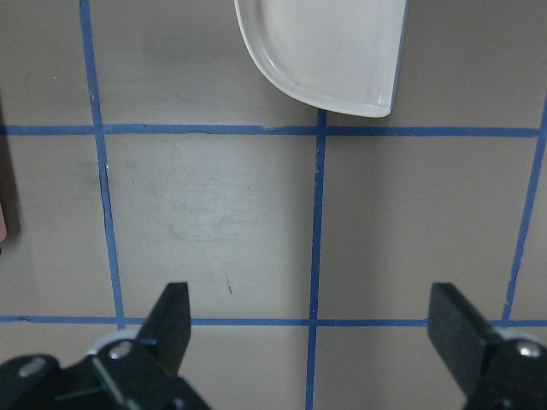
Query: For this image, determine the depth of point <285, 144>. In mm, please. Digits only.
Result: 428
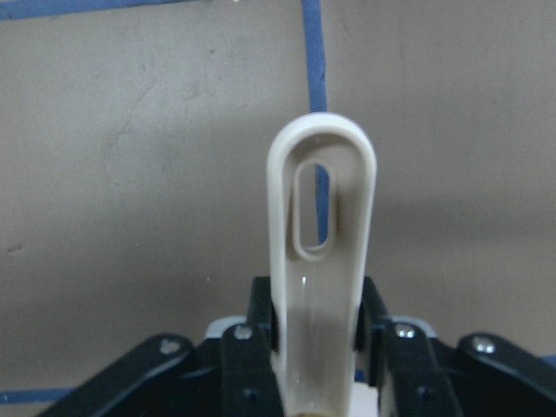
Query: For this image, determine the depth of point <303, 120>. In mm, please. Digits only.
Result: 119
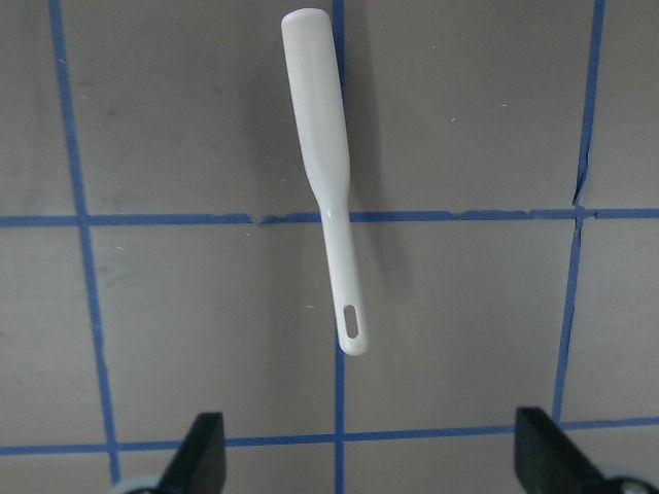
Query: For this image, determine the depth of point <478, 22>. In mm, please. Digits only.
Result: 419
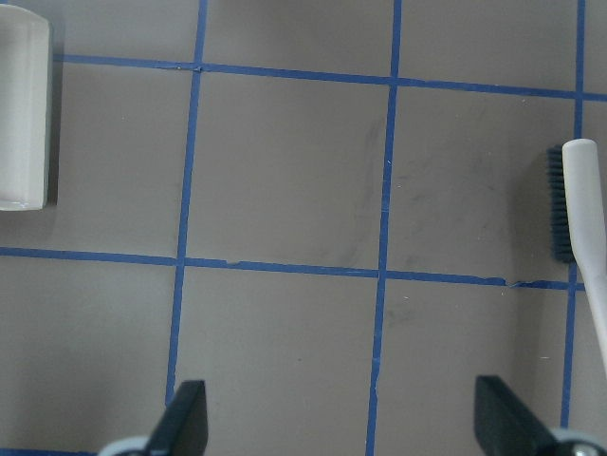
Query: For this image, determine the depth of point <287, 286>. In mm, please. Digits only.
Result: 534
